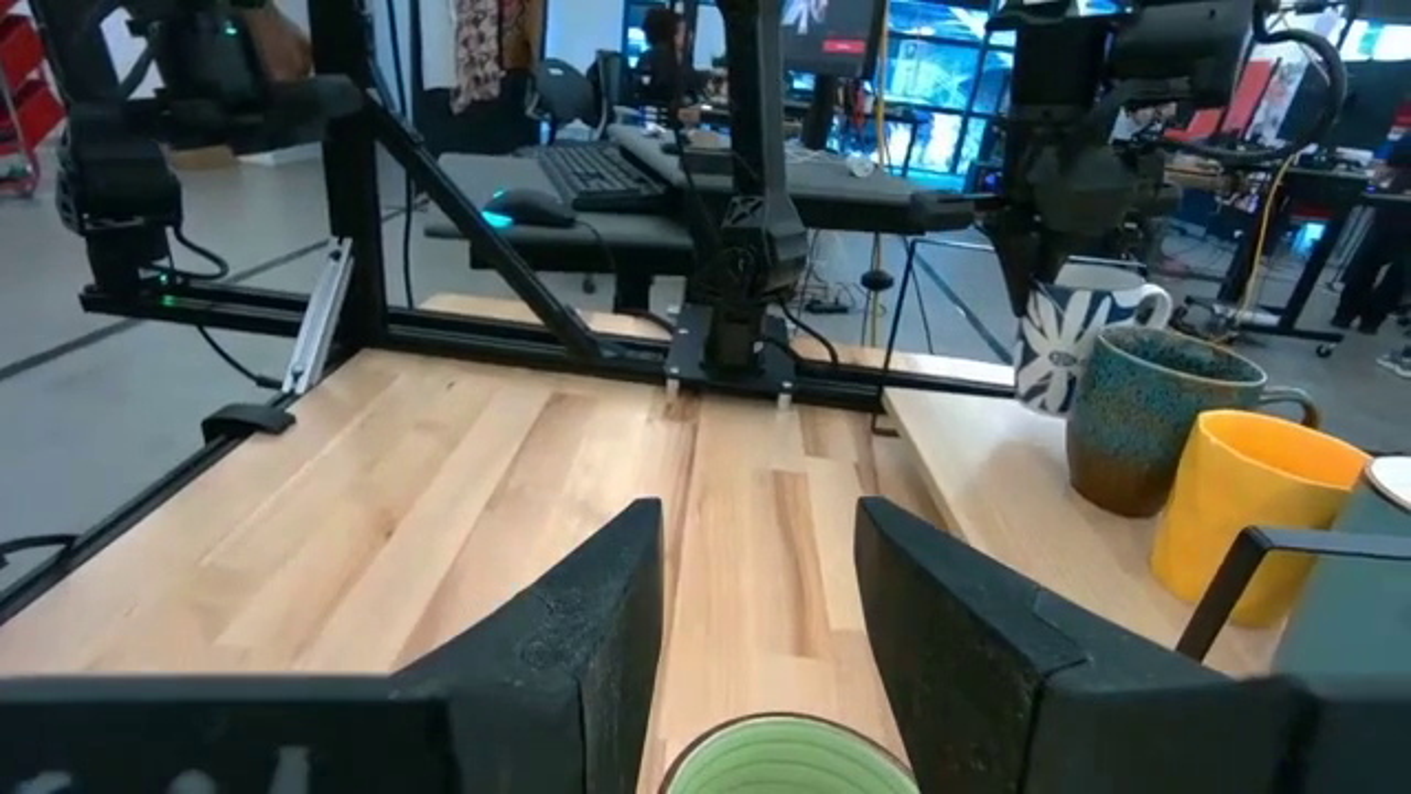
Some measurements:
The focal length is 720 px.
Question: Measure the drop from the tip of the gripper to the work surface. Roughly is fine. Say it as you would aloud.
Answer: twenty-four centimetres

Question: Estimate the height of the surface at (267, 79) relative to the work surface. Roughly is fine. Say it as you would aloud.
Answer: twenty-four centimetres

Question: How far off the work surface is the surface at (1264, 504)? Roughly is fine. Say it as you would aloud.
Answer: thirteen centimetres

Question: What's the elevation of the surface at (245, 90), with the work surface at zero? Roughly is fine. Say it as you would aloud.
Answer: twenty-three centimetres

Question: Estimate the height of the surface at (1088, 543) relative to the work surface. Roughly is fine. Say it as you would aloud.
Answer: five centimetres

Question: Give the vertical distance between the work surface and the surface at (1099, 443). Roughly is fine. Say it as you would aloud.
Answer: ten centimetres

